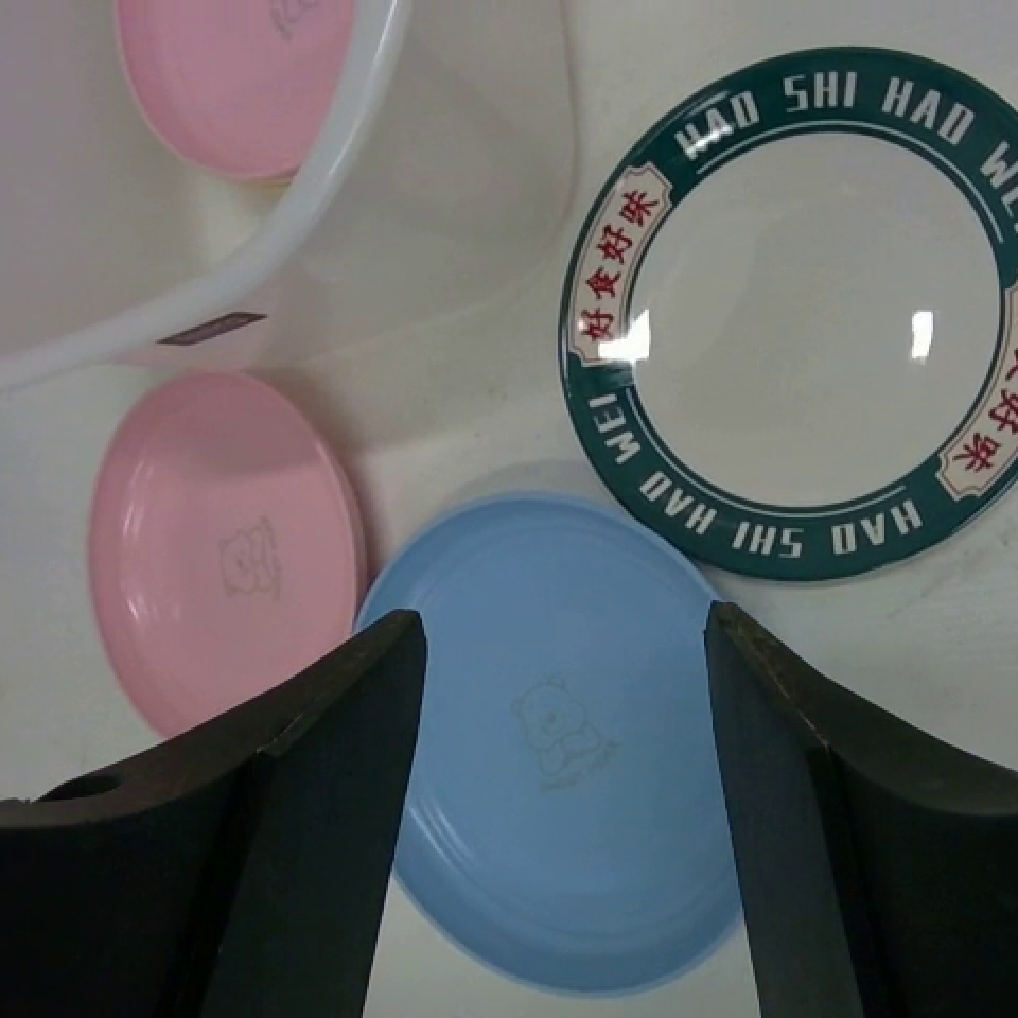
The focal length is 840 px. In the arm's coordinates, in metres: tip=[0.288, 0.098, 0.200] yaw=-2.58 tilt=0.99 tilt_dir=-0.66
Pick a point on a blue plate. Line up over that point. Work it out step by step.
Blue plate: at (558, 851)
Going straight down, the gripper lands at: (800, 580)
Offset right in the picture ≈ -0.109 m
Offset up in the picture ≈ -0.117 m
Picture right, in the arm's axes = (cos(yaw), sin(yaw)) = (cos(-2.58), sin(-2.58)) = (-0.846, -0.533)
Picture up, in the arm's axes = (-sin(yaw), cos(yaw)) = (0.533, -0.846)
Move = offset right · picture right + offset up · picture up = -0.109 · (-0.846, -0.533) + (-0.117) · (0.533, -0.846) = (0.030, 0.157) m
Target = tip + move = (0.288, 0.098) + (0.030, 0.157) = (0.318, 0.255) m
Distance to move = √(0.030² + 0.157²) = 0.160 m
Lined up before the move (within 0.02 m)? 0.160 ≥ 0.02, so no
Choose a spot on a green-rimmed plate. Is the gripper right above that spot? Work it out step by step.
Green-rimmed plate: at (823, 308)
Going straight down, the gripper lands at: (800, 580)
Offset right in the picture ≈ 0.009 m
Offset up in the picture ≈ 0.096 m
Picture right, in the arm's axes = (cos(yaw), sin(yaw)) = (cos(-2.58), sin(-2.58)) = (-0.846, -0.533)
Picture up, in the arm's axes = (-sin(yaw), cos(yaw)) = (0.533, -0.846)
Move = offset right · picture right + offset up · picture up = 0.009 · (-0.846, -0.533) + 0.096 · (0.533, -0.846) = (0.044, -0.086) m
Target = tip + move = (0.288, 0.098) + (0.044, -0.086) = (0.332, 0.012) m
Distance to move = √(0.044² + (-0.086)²) = 0.097 m
Lined up (within 0.02 m)? 0.097 ≥ 0.02, so no
